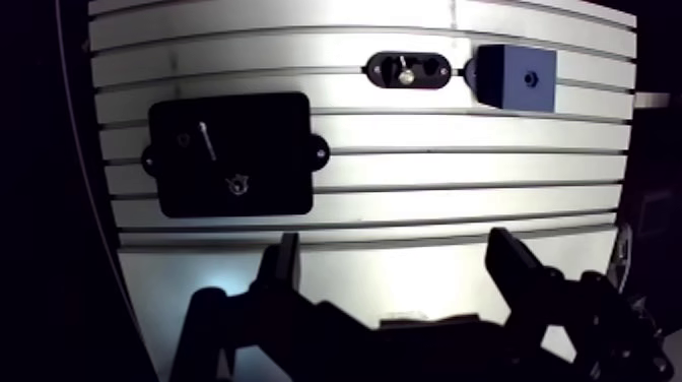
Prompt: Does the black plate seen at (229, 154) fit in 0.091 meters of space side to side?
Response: Nope

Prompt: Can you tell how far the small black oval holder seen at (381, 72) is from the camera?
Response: Approximately 43.7 centimeters.

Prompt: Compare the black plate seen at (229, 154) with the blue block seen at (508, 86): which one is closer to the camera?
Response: Closer: the blue block

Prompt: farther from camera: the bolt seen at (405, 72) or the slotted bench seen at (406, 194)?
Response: That would be the slotted bench.

